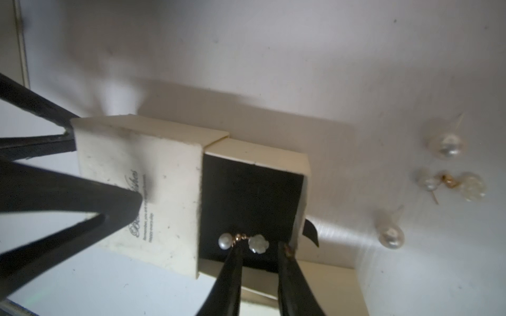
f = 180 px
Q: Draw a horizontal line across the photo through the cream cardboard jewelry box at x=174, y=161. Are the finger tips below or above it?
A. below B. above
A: A. below
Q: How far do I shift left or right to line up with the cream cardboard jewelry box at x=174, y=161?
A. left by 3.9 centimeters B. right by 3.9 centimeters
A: A. left by 3.9 centimeters
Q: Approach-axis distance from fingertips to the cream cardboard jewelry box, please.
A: 1.4 centimeters
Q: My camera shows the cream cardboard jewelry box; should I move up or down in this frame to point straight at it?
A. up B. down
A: A. up
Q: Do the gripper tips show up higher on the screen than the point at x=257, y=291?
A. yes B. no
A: A. yes
